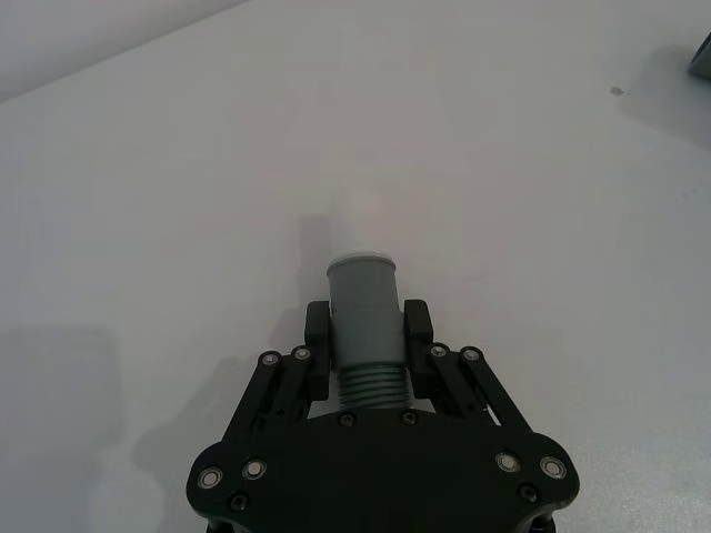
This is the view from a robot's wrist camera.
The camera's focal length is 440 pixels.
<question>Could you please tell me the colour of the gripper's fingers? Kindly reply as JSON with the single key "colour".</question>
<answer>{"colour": "black"}</answer>
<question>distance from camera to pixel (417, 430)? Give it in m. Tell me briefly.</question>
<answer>Its depth is about 0.115 metres.</answer>
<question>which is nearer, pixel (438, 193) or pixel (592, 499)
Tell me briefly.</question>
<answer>Pixel (592, 499) is nearer the lens.</answer>
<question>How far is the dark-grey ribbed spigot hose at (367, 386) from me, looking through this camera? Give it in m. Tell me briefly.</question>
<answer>Roughly 0.150 metres.</answer>
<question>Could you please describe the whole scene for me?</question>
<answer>A two-fingered robotic gripper reaches in from the bottom of the view, with a cylindrical piece that has a ribbed section between its fingers. Beneath it is a plain, pale surface with soft shadows and a small dark spot towards the upper right. Part of another dark object is just visible at the right edge.</answer>
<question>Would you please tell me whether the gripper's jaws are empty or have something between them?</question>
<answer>The jaws have a ribbed, tube-like object between them.</answer>
